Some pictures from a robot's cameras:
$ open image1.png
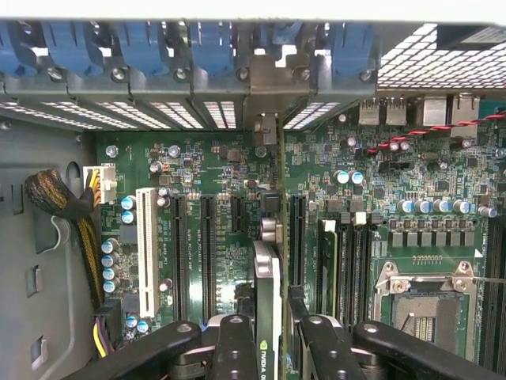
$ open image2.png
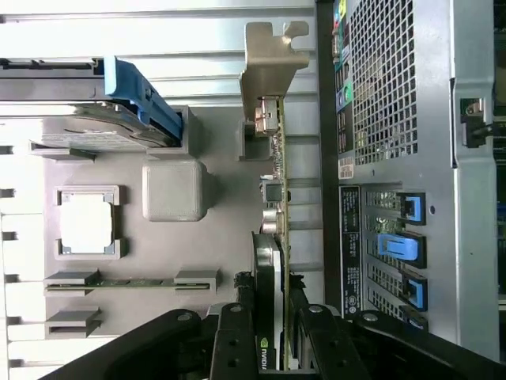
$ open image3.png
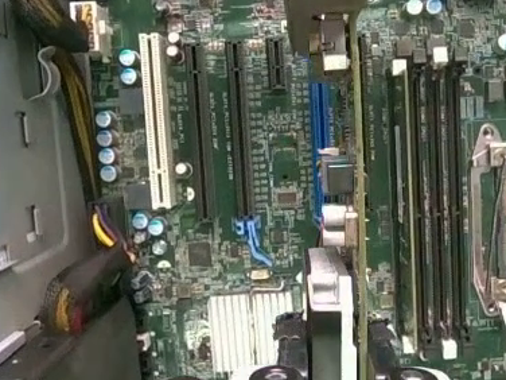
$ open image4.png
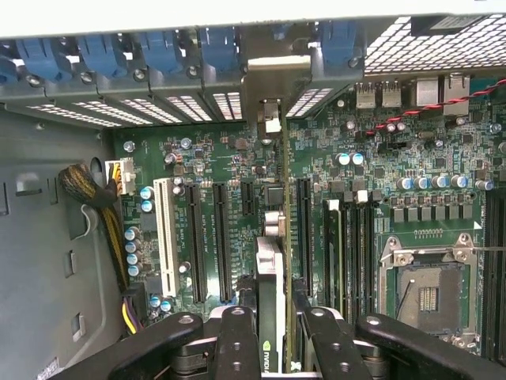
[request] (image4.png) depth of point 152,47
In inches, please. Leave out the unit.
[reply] 4.1
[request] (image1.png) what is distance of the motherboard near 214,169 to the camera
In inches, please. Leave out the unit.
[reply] 8.4
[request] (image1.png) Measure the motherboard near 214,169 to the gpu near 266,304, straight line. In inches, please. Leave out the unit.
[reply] 4.2
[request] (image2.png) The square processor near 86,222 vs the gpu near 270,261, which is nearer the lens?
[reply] gpu
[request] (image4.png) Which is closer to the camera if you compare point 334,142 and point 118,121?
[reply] point 118,121
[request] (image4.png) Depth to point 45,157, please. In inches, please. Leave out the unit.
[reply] 6.3
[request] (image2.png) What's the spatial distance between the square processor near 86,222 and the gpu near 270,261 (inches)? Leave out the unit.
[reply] 7.8
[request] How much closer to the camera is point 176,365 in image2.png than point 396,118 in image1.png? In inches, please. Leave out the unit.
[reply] 4.1
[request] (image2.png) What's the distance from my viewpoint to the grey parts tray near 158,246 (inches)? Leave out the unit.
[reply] 11.2
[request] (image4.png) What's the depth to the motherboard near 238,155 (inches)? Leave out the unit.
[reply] 9.0
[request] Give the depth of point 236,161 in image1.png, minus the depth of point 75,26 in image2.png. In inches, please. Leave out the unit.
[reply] -2.9
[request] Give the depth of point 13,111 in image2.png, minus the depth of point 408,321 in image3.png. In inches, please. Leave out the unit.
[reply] -5.4
